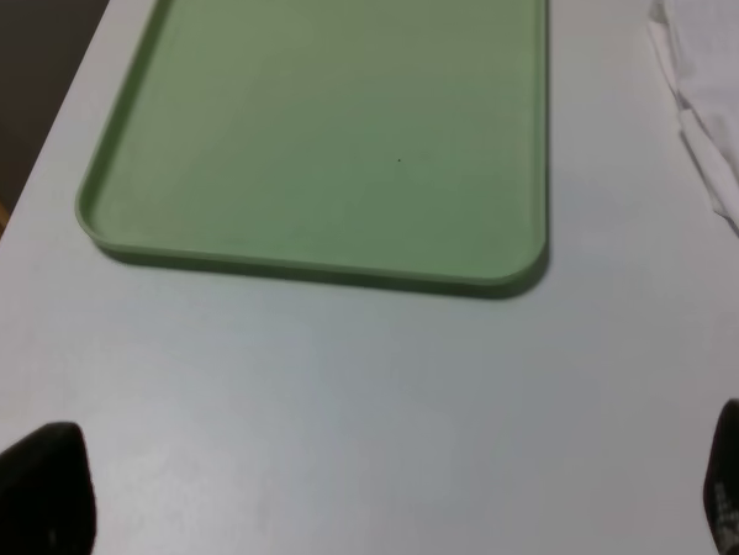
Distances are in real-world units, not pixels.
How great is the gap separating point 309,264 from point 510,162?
0.139 metres

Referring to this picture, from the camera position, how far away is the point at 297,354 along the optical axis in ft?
1.271

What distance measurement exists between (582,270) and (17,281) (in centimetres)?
30.8

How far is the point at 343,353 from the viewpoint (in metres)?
0.387

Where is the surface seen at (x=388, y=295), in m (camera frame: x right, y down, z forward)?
(0.010, 0.010, 0.405)

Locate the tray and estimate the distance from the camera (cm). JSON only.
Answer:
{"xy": [326, 132], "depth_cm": 46.3}

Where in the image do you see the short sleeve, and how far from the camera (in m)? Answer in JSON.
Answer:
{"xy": [717, 106], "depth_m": 0.470}

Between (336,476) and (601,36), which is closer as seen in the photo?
(336,476)

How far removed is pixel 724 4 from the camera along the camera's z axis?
521 millimetres

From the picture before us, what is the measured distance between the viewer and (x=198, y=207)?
17.10 inches

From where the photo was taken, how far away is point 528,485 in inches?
13.88

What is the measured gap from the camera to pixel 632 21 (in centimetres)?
51.3

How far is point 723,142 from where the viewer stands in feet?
1.488

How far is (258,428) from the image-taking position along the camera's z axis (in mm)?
367

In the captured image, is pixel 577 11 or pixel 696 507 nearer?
pixel 696 507

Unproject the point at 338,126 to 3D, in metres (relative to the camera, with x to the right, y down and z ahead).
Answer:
(-0.019, -0.094, 0.465)

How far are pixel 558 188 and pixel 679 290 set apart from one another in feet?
0.290

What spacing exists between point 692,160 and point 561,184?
8.1cm
